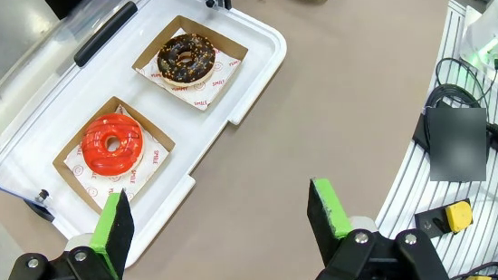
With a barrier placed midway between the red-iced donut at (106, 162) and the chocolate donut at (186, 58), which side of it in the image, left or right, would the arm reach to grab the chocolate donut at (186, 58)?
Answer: Right
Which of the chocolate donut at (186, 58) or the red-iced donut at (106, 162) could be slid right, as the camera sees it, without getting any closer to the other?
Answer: The chocolate donut
